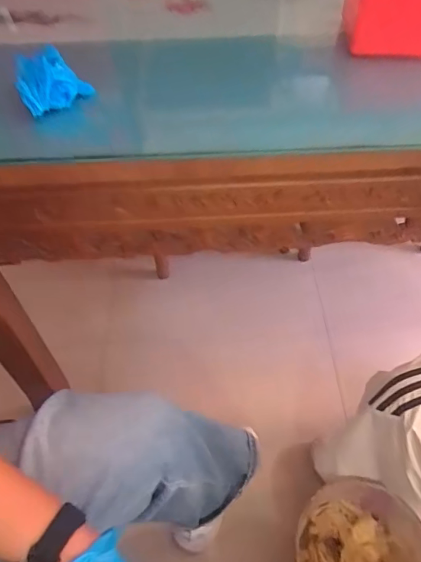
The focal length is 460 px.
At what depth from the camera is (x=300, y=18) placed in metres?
0.761

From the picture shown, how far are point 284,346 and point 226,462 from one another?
37.3 centimetres

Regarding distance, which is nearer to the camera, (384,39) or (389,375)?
(384,39)

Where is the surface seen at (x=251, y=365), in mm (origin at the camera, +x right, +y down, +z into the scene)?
(95, 194, 1058)

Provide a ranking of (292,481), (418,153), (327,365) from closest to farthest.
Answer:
(418,153) < (292,481) < (327,365)

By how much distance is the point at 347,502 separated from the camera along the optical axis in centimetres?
78.3

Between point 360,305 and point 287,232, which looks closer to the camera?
point 287,232

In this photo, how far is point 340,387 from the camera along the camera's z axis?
1.010m

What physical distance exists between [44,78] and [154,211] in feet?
0.577

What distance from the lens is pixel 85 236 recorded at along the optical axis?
574 mm

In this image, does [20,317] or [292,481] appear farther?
[292,481]

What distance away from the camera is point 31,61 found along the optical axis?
1.629 feet

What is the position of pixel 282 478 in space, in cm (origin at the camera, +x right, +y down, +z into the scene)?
(14.7, 40.0, 92.4)

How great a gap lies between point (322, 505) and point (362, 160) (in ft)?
1.983

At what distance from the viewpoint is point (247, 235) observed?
0.593 metres

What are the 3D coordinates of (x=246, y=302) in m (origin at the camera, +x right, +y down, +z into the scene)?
(0.088, 0.052, 1.126)

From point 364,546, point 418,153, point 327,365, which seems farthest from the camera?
point 327,365

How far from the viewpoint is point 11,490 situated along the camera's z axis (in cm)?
41.5

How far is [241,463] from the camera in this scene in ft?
2.546

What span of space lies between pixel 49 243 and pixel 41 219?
0.131 feet

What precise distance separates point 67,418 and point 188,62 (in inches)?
18.59

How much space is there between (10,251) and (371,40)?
515mm

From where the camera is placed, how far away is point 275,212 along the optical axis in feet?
1.831
